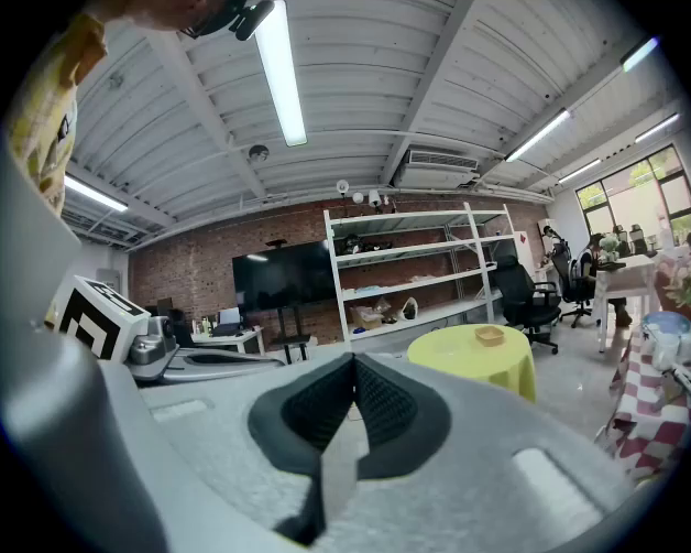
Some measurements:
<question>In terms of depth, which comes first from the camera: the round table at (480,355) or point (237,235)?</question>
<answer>the round table at (480,355)</answer>
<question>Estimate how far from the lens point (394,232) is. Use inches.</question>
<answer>100.1 in</answer>
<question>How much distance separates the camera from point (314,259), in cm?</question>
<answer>196.2 cm</answer>
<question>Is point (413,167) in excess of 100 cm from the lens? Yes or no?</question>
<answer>yes</answer>
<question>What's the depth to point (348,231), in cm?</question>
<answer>221.2 cm</answer>
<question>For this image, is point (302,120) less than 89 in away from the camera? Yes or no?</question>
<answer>yes</answer>
